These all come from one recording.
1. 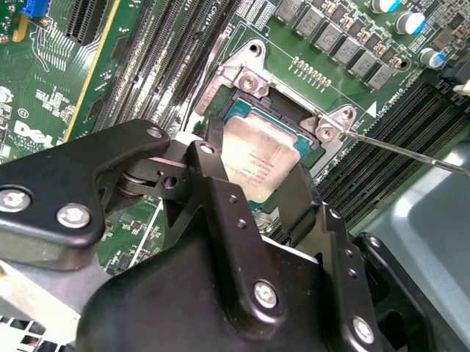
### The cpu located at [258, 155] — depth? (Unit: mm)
149

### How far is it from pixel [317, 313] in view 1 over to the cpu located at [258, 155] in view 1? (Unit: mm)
88

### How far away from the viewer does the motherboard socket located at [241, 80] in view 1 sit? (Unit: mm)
130

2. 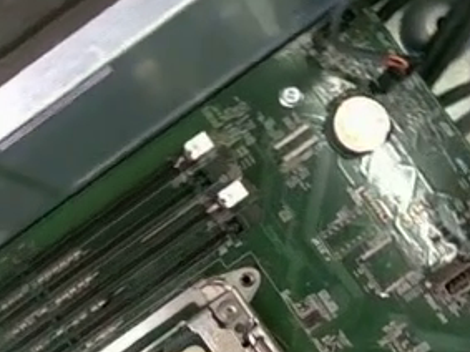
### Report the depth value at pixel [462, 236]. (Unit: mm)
256

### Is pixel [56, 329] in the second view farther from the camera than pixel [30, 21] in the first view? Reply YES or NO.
YES

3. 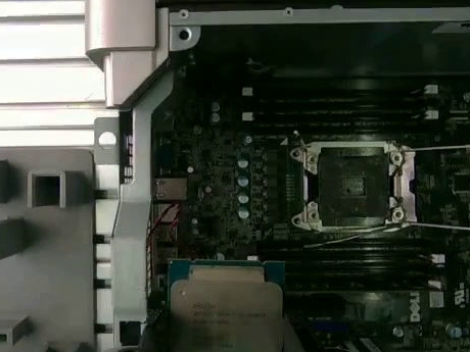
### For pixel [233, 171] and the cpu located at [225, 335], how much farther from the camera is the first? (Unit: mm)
187

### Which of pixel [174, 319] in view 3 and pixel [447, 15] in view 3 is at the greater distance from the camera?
pixel [447, 15] in view 3

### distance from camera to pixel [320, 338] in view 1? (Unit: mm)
68

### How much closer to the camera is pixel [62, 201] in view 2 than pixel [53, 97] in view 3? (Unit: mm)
108

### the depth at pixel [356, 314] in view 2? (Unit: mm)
248

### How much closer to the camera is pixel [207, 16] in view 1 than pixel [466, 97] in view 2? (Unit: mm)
153

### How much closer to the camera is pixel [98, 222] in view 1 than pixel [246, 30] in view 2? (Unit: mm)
136

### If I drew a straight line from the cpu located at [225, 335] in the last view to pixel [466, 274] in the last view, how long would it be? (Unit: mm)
281

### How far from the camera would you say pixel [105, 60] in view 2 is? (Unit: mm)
98

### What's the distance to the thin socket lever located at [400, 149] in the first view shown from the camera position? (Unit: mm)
112

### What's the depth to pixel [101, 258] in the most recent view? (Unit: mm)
354

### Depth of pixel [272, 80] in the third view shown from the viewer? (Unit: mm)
341

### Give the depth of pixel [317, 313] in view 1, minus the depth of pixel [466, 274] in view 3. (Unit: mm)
-279

